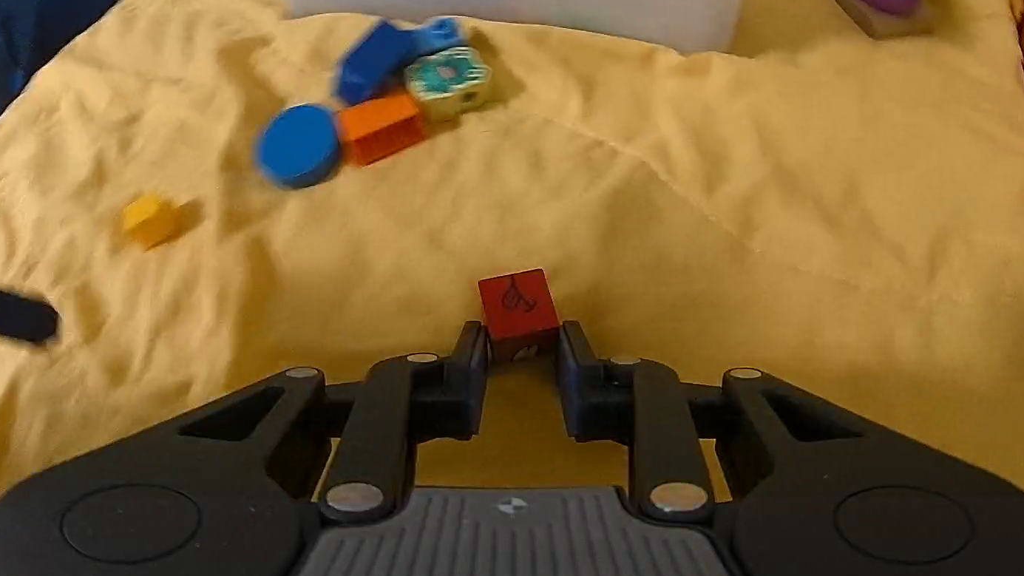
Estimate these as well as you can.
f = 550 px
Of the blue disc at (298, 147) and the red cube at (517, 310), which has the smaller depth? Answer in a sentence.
Of the blue disc at (298, 147) and the red cube at (517, 310), the camera is closer to the red cube.
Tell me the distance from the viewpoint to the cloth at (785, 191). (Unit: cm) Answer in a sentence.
The cloth at (785, 191) lies at roughly 18.1 centimetres from the camera.
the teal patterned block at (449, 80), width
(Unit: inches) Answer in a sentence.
The real-world width of the teal patterned block at (449, 80) is close to 1.3 inches.
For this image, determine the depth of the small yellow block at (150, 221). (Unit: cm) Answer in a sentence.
From where the picture was taken, the small yellow block at (150, 221) is about 18.7 centimetres away.
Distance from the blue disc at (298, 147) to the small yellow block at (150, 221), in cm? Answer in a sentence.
The segment joining the small yellow block at (150, 221) and the blue disc at (298, 147) has a length of 7.1 centimetres.
